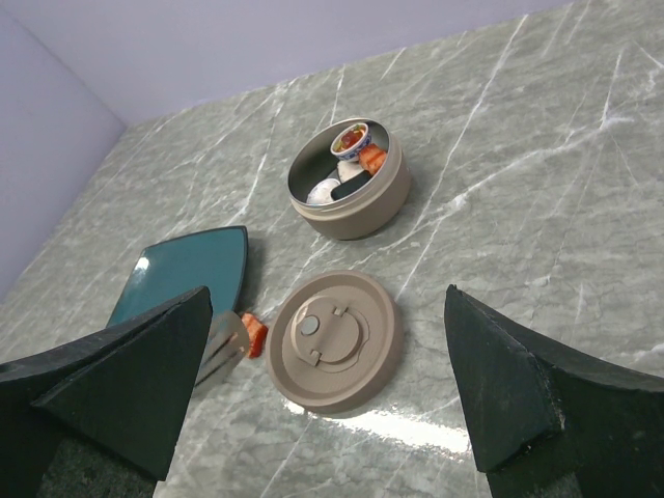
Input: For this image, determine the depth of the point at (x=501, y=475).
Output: About 9.6 centimeters.
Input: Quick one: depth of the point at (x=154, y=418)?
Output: About 10.6 centimeters.
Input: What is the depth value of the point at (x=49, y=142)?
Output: About 76.7 centimeters.
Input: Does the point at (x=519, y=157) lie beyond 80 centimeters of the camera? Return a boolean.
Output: False
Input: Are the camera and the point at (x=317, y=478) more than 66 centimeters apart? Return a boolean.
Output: False
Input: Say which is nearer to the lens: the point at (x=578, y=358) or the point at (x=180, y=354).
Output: The point at (x=578, y=358).
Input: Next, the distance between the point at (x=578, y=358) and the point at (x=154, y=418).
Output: About 10.3 centimeters.
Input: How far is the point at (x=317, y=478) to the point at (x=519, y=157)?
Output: About 30.7 centimeters.
